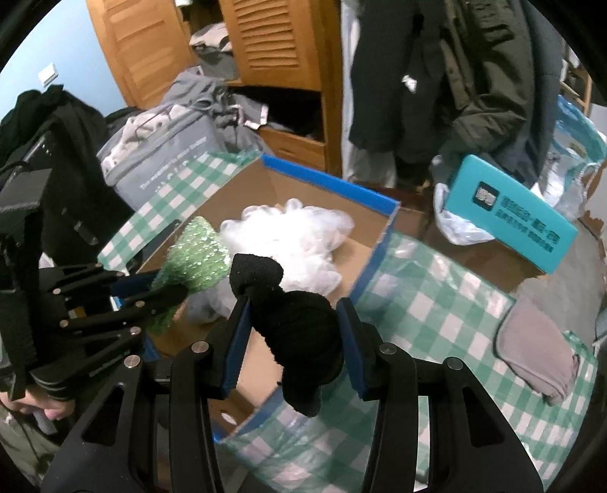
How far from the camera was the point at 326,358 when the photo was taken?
0.311 ft

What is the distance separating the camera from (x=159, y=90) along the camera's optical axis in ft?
2.632

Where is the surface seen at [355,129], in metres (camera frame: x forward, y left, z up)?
(0.514, -0.151, 0.285)

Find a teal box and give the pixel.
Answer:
(512, 212)

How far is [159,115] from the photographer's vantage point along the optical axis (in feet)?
1.584

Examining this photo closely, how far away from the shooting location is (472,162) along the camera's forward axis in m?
0.334

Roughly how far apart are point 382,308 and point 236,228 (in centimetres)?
20.6

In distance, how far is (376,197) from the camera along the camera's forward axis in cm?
25.9

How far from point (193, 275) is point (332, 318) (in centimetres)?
12.6

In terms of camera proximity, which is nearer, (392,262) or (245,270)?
(245,270)

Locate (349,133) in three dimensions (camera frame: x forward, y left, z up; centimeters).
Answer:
(53.9, -14.2, 28.7)

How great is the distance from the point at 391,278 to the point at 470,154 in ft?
0.997

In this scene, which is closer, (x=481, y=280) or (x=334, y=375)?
(x=334, y=375)

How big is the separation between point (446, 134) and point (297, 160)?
2.004 feet

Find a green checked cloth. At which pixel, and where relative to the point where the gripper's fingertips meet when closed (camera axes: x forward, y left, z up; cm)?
(436, 303), offset (14.5, -19.7, -4.5)

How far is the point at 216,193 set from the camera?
31.5 centimetres

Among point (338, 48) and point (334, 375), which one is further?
point (338, 48)

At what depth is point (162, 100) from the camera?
691 mm

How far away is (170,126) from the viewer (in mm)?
489

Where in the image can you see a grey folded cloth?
[535,349]
